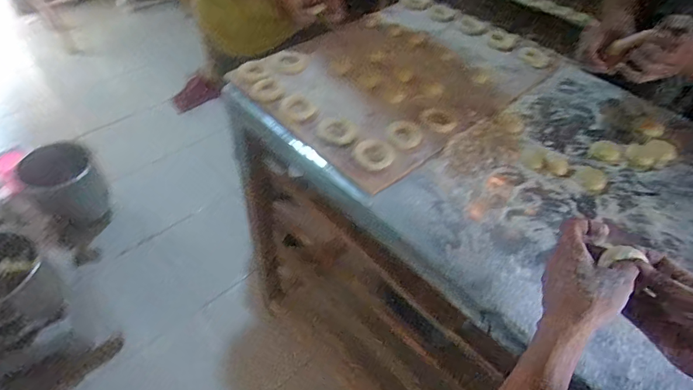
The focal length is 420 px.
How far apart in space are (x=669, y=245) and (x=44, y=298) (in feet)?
5.00

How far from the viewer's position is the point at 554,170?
705 millimetres

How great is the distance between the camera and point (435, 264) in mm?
560

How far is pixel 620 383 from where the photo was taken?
0.46m

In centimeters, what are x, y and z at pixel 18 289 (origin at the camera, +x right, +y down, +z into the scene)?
(-94.8, 27.3, 120.0)

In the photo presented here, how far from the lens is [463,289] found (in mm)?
539

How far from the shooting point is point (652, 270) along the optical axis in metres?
0.42

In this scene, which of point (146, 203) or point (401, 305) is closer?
point (401, 305)

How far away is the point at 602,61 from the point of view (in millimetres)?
827

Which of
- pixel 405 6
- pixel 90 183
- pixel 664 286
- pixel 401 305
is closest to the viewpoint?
pixel 664 286

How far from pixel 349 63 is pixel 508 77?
13.10 inches

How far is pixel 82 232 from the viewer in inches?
70.03

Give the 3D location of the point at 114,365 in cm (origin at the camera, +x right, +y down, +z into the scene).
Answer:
(-71.1, 52.3, 127.2)

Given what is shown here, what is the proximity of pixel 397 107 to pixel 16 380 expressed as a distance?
127.0 cm

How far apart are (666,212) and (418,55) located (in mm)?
545

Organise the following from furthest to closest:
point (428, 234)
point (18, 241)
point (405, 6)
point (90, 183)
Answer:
point (90, 183), point (18, 241), point (405, 6), point (428, 234)

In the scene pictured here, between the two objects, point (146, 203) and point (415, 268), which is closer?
point (415, 268)

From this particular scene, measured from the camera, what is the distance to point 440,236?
0.58 meters

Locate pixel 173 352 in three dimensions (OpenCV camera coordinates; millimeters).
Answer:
(-544, 497, 1310)

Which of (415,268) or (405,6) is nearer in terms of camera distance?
(415,268)

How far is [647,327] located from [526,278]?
0.15 metres

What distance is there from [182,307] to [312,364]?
49.5 cm

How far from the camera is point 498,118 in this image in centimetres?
79.0
